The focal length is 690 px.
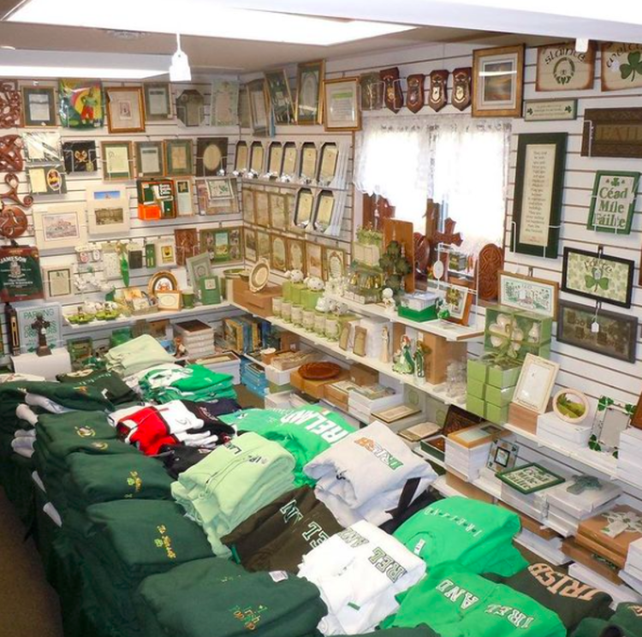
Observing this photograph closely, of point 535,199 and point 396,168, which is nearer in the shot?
point 535,199

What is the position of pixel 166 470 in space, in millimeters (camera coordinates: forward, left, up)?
(3035, 679, -668)

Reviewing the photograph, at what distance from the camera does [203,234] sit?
6.80 m

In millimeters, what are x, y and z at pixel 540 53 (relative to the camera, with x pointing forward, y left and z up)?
(3695, -1176, 1418)

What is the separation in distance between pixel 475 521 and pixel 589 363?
5.72 feet

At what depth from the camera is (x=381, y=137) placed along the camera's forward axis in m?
4.98

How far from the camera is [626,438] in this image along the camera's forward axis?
10.7 feet

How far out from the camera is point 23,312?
5906 mm

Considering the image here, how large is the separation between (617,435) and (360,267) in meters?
2.15

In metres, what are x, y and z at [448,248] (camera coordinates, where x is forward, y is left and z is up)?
(4.63, -0.85, 0.47)

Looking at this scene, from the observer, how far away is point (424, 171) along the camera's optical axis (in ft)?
15.4

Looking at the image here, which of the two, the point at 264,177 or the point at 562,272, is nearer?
the point at 562,272

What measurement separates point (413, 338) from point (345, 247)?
127cm

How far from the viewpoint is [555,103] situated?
144 inches

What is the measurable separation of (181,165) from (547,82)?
3.79m

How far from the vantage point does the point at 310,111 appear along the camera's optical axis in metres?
5.61

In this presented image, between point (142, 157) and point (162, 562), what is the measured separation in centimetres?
468

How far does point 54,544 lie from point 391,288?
2.66 m

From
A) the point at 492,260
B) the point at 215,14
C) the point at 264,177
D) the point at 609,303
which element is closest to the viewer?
the point at 215,14

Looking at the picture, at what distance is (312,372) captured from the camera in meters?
5.46

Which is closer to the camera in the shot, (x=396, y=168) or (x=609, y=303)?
(x=609, y=303)

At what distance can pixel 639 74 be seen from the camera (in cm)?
323

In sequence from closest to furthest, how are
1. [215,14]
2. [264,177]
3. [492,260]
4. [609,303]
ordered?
[215,14] → [609,303] → [492,260] → [264,177]
